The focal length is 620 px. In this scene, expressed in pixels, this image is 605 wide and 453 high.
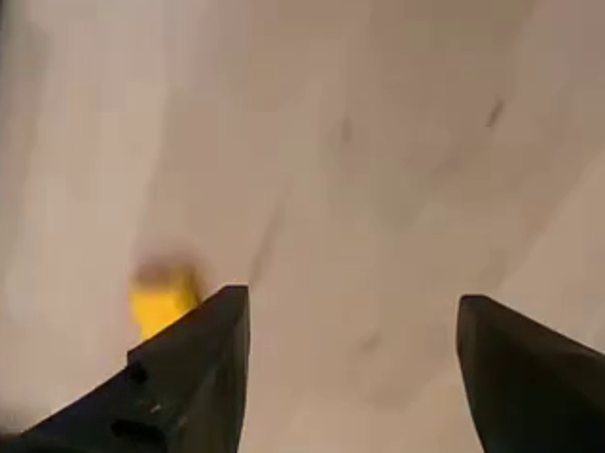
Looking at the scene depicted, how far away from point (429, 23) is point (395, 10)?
0.012m

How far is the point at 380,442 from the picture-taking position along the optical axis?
11.89 inches

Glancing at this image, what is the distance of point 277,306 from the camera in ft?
0.871

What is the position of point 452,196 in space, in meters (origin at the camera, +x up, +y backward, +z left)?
(0.011, -0.228, -0.056)

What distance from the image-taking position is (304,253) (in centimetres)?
25.0

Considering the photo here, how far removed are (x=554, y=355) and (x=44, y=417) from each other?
0.307 metres

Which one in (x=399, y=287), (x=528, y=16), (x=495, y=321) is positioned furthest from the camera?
(x=399, y=287)

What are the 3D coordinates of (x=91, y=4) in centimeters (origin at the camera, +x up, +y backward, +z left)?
(7.5, -20.8, 7.1)

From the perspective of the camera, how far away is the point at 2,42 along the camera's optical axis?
0.719ft

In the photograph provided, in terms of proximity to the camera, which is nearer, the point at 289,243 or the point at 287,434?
the point at 289,243

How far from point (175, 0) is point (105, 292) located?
0.134 m

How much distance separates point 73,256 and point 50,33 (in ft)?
0.316

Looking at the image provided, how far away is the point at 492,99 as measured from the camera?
0.678 feet

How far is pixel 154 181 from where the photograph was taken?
0.241 meters

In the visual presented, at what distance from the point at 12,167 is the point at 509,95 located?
0.628ft

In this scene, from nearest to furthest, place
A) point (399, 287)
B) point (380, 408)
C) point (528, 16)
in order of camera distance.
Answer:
point (528, 16), point (399, 287), point (380, 408)

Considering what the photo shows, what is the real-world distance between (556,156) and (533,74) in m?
0.032

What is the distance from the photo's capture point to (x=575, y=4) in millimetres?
188

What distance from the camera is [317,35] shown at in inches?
8.01

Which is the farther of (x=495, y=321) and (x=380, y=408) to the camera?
(x=380, y=408)

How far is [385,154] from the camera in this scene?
0.222 m

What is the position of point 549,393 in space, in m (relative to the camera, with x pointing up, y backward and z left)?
(-0.021, -0.076, -0.031)

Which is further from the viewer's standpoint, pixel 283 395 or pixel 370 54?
pixel 283 395
